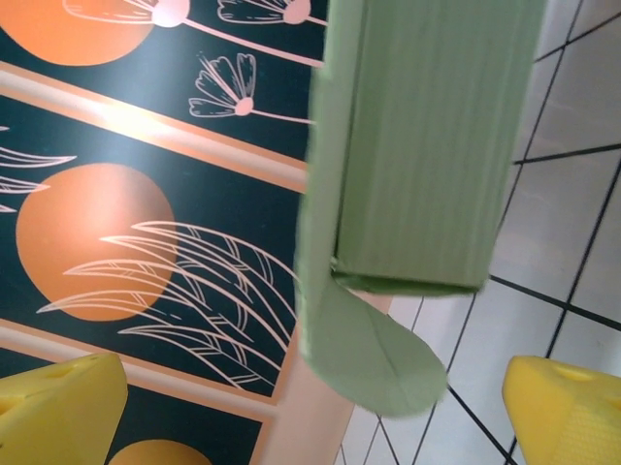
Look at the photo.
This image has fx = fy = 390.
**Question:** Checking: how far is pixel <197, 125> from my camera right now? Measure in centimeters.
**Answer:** 53.7 centimeters.

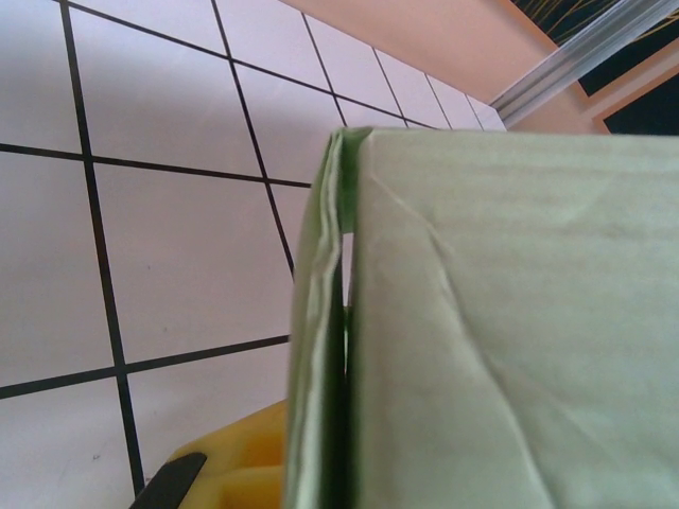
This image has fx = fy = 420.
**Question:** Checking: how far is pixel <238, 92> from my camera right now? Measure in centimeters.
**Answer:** 28.1 centimeters.

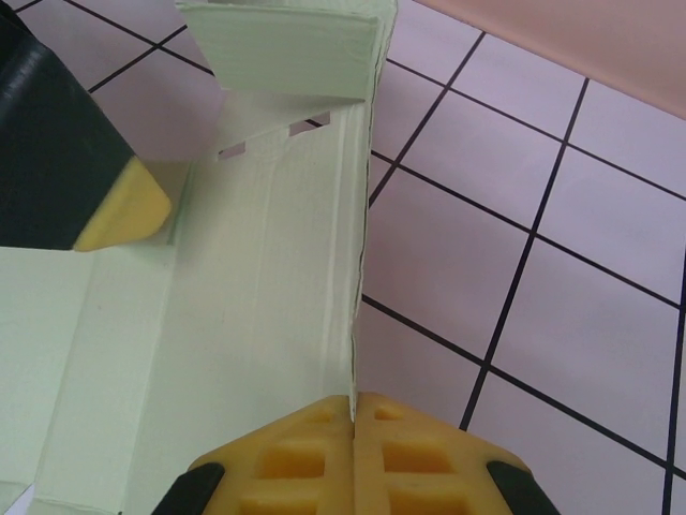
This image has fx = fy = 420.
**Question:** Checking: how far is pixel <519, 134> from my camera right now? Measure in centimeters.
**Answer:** 31.8 centimeters.

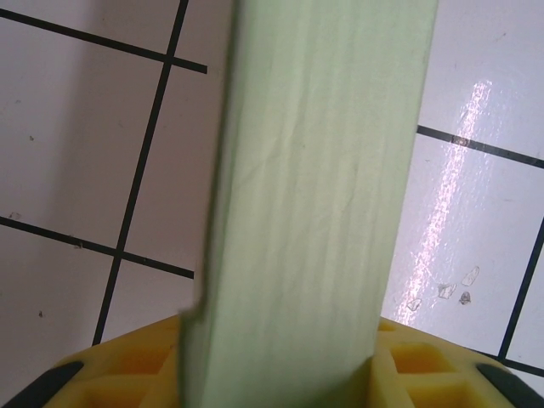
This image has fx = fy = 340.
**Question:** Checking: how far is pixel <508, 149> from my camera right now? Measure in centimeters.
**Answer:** 16.3 centimeters.

